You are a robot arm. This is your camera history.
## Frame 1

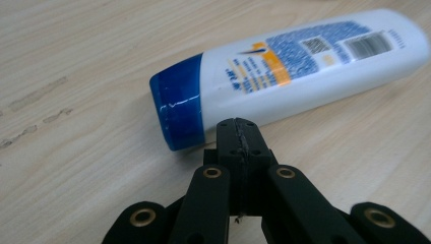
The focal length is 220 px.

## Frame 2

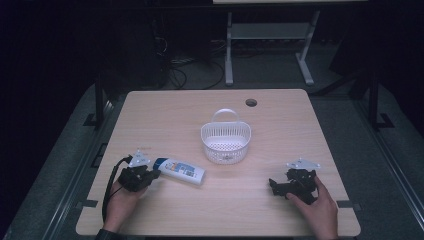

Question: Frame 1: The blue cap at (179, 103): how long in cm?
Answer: 4.8cm

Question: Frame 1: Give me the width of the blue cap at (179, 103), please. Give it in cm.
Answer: 2.3cm

